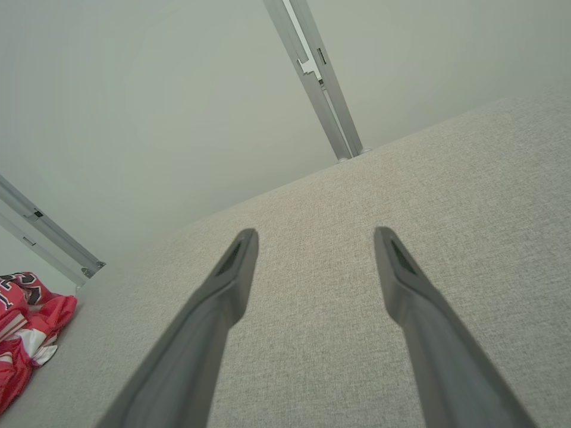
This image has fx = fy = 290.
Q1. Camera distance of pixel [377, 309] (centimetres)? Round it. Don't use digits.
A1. Twenty-three centimetres.

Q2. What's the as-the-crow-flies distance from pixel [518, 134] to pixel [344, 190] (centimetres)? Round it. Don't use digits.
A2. Twenty-one centimetres.

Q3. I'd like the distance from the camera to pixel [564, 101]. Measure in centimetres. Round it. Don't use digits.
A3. Thirty-two centimetres.

